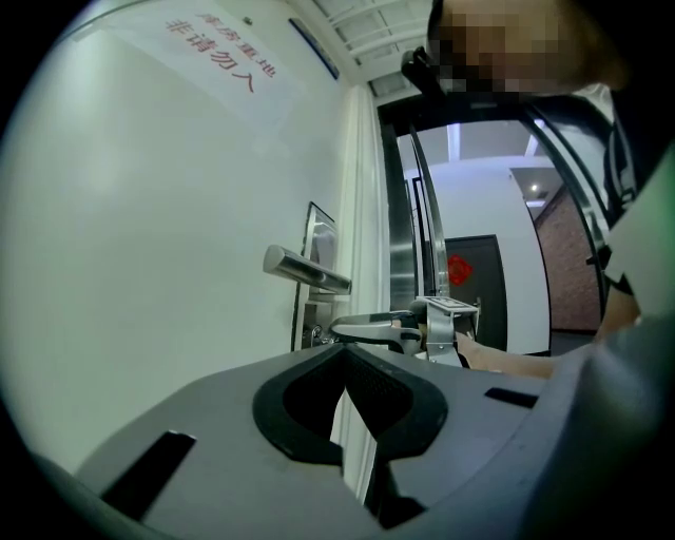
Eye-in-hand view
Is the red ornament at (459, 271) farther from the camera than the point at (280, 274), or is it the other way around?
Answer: The red ornament at (459, 271)
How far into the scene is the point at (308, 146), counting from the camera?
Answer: 9.4 in
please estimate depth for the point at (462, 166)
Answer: 115.6 in
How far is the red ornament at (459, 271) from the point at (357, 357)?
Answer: 161.8 in
